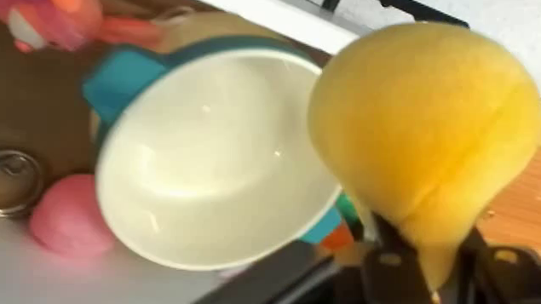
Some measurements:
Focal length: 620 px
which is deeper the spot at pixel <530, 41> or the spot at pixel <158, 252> the spot at pixel <530, 41>
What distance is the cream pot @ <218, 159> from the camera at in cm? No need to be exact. approx. 30 centimetres
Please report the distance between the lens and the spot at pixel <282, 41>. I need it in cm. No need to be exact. approx. 26 centimetres
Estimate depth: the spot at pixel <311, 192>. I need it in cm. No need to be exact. approx. 31 centimetres
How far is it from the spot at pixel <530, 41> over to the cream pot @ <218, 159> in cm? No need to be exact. approx. 97 centimetres
